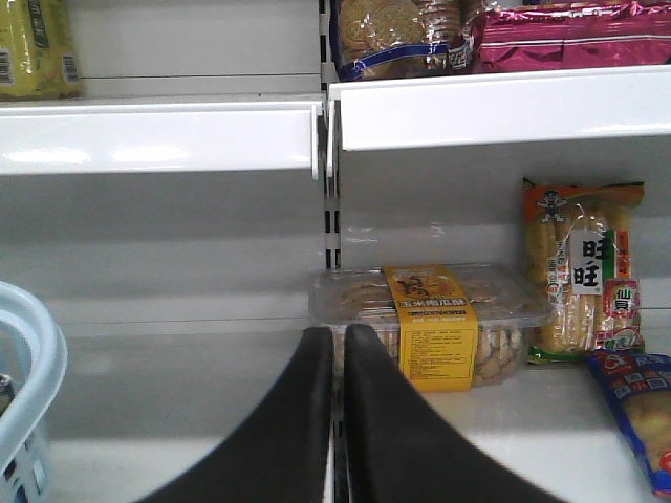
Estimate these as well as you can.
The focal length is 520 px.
Tell me how far into the scene the shelf at (504, 425) sits, measured from the camera. Measure in cm. Use a full sentence. -> The shelf at (504, 425) has a depth from the camera of 48.2 cm.
Estimate the distance that separates the shelf at (504, 425) and the spot at (463, 133). Measure in cm. Use a full sentence. -> A straight line from the shelf at (504, 425) to the spot at (463, 133) would be 34.2 cm long.
Depth to the spot at (467, 423), please. Measure in cm. Use a full sentence. -> Along the camera's viewing axis, the spot at (467, 423) is 48.5 cm out.
